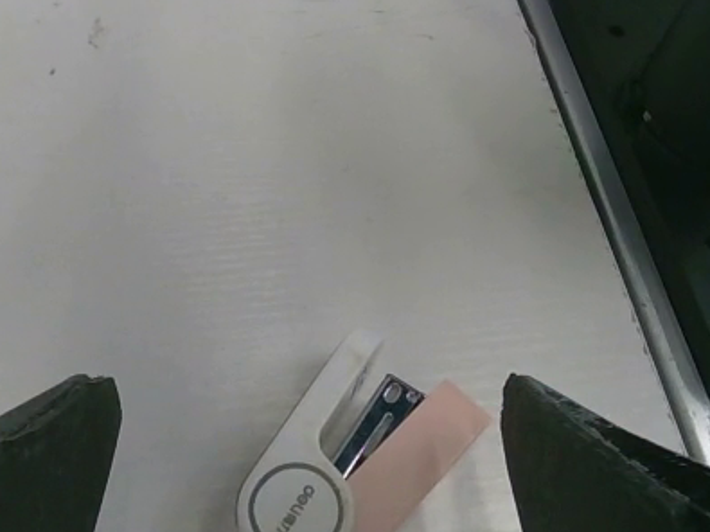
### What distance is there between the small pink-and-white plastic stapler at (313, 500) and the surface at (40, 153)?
15.1 cm

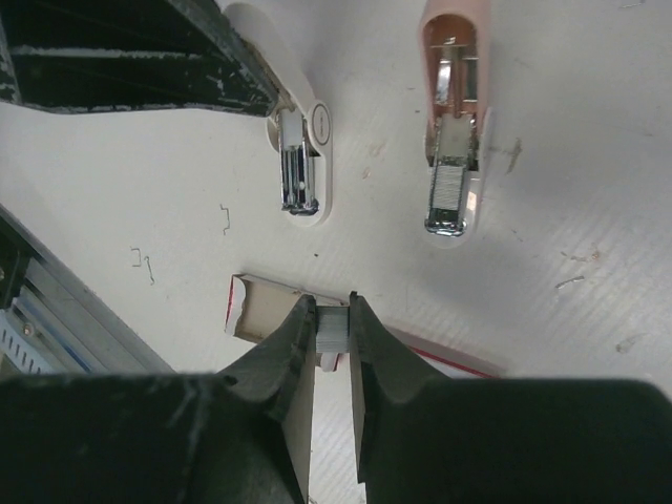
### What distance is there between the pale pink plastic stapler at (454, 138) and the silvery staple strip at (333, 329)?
10.0 cm

